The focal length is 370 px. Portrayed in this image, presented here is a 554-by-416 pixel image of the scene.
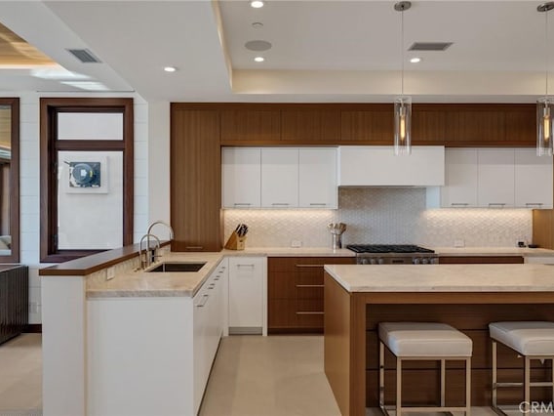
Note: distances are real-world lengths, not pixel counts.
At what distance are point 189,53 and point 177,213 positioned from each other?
6.82 ft

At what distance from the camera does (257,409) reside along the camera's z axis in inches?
107

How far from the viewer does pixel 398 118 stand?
2.89 metres

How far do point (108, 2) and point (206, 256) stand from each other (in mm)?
2592

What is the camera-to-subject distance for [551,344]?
7.68 feet

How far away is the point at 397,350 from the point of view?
2.30 metres

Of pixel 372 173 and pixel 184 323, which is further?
pixel 372 173

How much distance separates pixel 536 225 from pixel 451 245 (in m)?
1.14

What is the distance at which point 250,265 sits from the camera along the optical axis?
4382mm

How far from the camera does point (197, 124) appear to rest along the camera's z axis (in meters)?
4.54

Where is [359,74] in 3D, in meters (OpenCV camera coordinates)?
(0.94, -1.53, 4.33)

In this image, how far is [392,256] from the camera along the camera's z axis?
4.30 m

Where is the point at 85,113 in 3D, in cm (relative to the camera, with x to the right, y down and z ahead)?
(-244, -120, 466)

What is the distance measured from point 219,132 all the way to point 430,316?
3080 millimetres

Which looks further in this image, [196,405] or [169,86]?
[169,86]

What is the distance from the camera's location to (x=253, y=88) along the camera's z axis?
4.23 m

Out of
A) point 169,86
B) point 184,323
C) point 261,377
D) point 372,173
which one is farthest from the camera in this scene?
point 372,173

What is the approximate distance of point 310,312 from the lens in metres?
4.41

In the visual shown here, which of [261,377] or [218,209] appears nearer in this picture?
[261,377]

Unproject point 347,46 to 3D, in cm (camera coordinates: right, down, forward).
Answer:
(68, -157, 365)

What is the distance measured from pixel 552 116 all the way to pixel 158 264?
3.48 meters

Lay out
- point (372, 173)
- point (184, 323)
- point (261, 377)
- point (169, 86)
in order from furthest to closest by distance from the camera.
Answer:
point (372, 173)
point (169, 86)
point (261, 377)
point (184, 323)

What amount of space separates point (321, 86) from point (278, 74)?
20.0 inches
